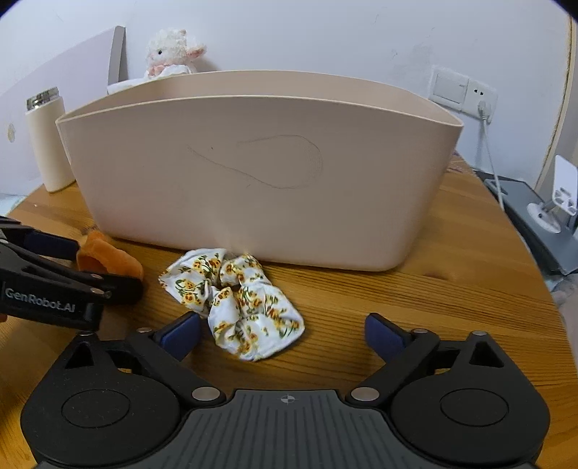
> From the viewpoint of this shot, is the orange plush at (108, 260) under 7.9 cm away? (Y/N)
N
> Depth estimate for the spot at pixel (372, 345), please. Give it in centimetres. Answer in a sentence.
That's 12.1 cm.
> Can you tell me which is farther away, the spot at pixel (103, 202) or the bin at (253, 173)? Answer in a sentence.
It's the spot at pixel (103, 202).
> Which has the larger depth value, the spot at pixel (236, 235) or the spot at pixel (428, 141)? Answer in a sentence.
That's the spot at pixel (236, 235).
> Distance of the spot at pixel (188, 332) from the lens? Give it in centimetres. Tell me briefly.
11.1 cm or so.
